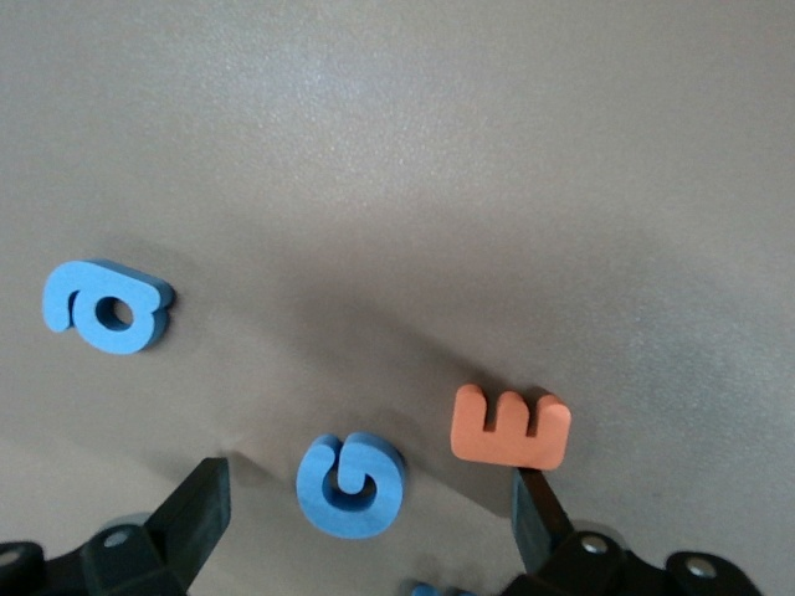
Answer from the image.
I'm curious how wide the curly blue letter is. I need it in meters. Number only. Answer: 0.032
